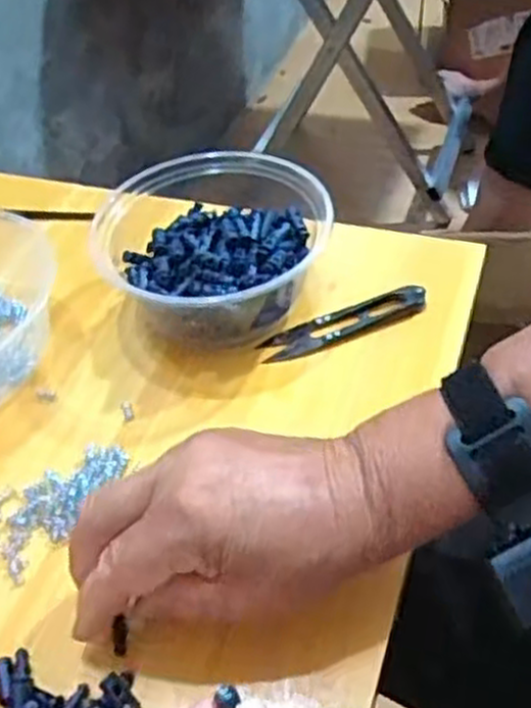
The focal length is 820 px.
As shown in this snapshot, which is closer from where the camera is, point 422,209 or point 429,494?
point 429,494

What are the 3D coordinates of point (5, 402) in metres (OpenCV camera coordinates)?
(-0.139, 0.025, 0.458)

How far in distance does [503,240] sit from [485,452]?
0.63 meters

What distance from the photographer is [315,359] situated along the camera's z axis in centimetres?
46.0

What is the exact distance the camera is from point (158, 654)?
35.4 centimetres

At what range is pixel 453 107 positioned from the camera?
55.65 inches

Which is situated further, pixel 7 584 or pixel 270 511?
pixel 7 584

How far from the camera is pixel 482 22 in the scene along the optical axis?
4.551ft

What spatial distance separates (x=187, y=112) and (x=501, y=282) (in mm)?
747

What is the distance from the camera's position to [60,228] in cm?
55.9

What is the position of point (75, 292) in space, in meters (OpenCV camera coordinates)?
(-0.116, -0.039, 0.513)

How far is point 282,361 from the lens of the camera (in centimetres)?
46.4

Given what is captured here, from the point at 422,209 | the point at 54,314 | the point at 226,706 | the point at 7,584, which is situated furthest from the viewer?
the point at 422,209

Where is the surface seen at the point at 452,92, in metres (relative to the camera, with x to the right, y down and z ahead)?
(0.344, -0.481, 1.447)

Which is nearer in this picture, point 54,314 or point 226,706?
point 226,706

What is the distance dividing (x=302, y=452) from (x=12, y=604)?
0.15 m

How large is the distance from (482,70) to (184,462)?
1362mm

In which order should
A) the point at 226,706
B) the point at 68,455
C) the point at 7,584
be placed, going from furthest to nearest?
the point at 68,455
the point at 7,584
the point at 226,706

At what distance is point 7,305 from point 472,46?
1208 millimetres

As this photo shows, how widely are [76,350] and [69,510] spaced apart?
11.0cm

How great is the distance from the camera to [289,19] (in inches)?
61.01

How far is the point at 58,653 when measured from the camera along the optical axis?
0.37 metres

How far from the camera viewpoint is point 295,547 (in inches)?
12.38
